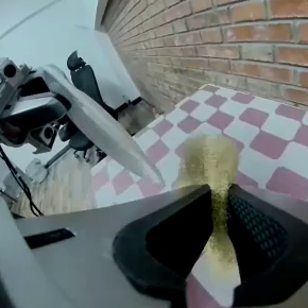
Which of the spot at pixel (257, 65) and the spot at pixel (227, 177) is the camera farther from? -> the spot at pixel (257, 65)
What's the camera depth reading for the sponge @ (214, 174)? -> 0.105 metres
Give me the direct distance from the spot at pixel (227, 177) to the sponge @ (214, 174). -> 0.009 metres
Quick one: depth of the spot at pixel (227, 168)? -> 0.100 metres
In this picture, how far from the camera is the spot at pixel (139, 107)? -> 2.761 metres
How far away from the viewer does the spot at pixel (226, 136) sit? -> 0.401 metres
Give me the range from the camera to the spot at pixel (251, 79). -> 0.399 metres
How far off is the spot at pixel (139, 107) from the spot at pixel (251, 79)? -> 2.485 metres
